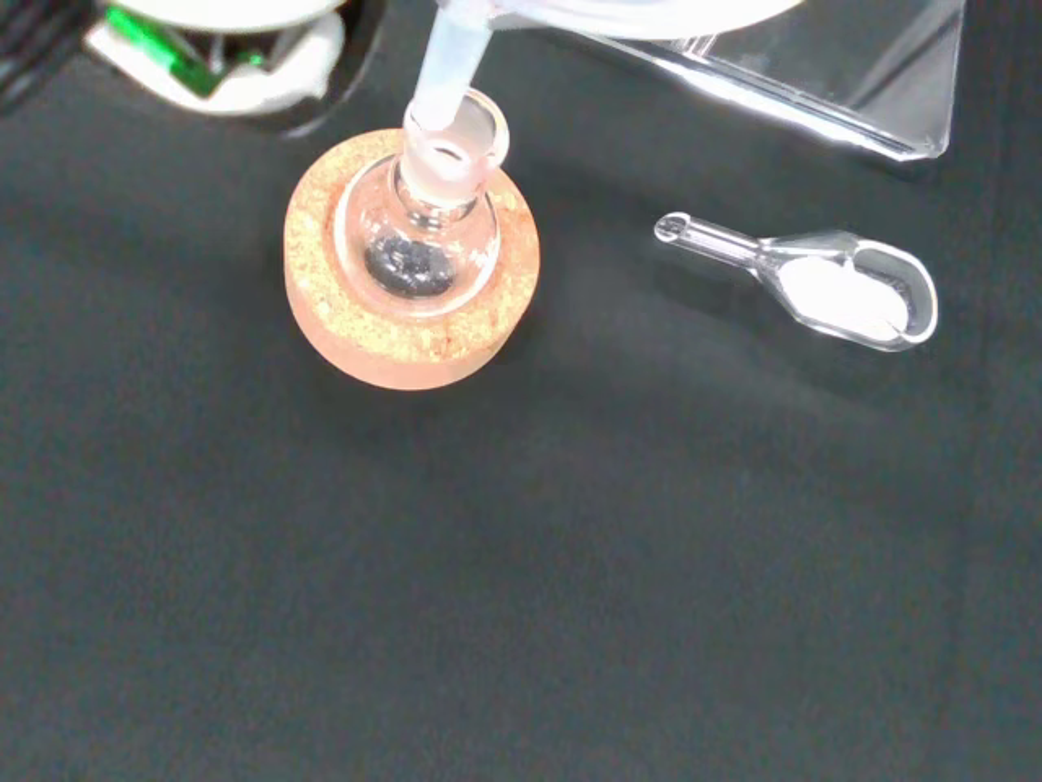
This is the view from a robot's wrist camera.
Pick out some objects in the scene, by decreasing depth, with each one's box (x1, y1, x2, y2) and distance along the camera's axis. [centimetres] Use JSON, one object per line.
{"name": "clear plastic tray", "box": [594, 0, 965, 161], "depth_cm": 40.6}
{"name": "glass weighing scoop", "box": [655, 212, 938, 352], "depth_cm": 36.3}
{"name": "cork ring stand", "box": [285, 130, 539, 389], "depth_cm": 29.4}
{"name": "glass round-bottom flask", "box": [334, 90, 508, 318], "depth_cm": 28.9}

